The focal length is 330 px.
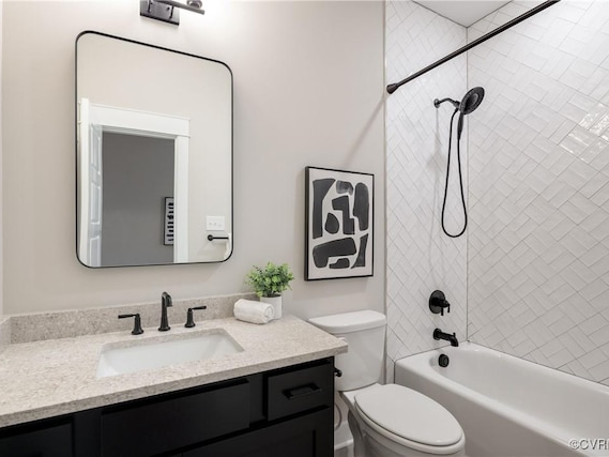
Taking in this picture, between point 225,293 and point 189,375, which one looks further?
point 225,293

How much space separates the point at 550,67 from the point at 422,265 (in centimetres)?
143

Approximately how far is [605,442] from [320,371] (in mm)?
1577

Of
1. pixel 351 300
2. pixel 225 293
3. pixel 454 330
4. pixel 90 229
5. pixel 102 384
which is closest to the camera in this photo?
pixel 102 384

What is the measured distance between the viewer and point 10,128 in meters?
1.15

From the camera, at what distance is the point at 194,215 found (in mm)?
1463

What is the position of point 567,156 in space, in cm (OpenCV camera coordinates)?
(153, -42, 195)

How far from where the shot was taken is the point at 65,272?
48.7 inches

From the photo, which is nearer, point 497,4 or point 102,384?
point 102,384

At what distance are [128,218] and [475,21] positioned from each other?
2.72 m

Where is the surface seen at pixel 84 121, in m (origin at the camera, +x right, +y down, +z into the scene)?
(-0.87, -0.42, 1.25)

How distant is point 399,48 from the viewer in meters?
2.13

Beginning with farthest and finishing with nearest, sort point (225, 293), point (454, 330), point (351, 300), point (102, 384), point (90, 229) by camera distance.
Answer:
point (454, 330)
point (351, 300)
point (225, 293)
point (90, 229)
point (102, 384)

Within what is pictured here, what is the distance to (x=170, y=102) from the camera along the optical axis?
141 cm

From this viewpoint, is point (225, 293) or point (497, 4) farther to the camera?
point (497, 4)

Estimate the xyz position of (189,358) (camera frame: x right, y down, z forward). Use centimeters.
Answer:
(-46, 52, 130)

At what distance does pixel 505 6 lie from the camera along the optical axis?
2245 millimetres

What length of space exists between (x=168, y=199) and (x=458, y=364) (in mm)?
2122

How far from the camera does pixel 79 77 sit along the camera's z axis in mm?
1241

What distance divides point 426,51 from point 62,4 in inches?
81.7

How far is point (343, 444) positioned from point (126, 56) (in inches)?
88.4

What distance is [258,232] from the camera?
1.64 meters

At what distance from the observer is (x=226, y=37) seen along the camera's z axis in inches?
61.0
